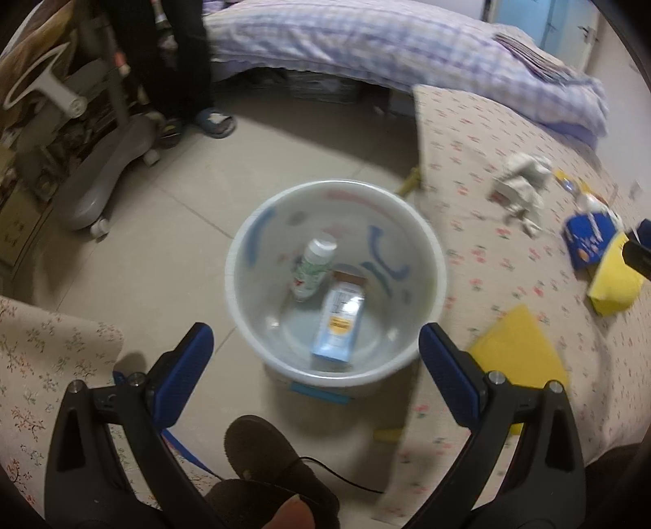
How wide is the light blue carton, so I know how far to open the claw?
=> 49mm
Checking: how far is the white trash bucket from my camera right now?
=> 219mm
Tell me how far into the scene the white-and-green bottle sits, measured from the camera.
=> 309mm
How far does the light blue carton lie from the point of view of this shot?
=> 313mm
